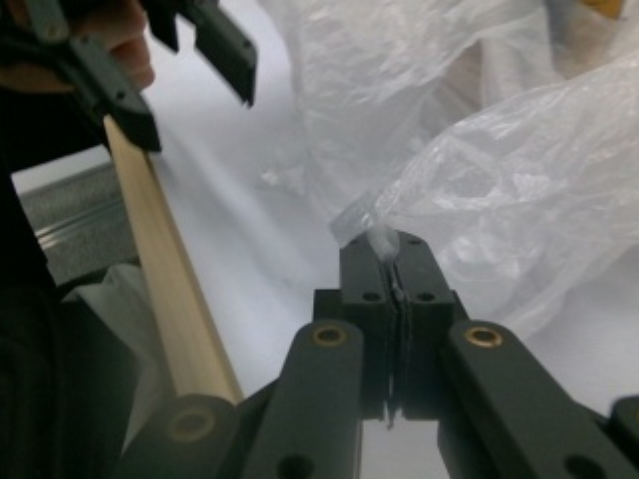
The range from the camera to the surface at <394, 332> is 0.08 m.
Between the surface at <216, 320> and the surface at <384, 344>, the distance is 0.13 m.
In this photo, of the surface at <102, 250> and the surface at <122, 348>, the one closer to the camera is the surface at <122, 348>.
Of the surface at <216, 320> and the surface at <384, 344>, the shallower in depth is the surface at <384, 344>.
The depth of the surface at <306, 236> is 0.22 m.
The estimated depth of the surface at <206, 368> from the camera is 0.18 m.
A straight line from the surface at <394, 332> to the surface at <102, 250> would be 1.36 m long.
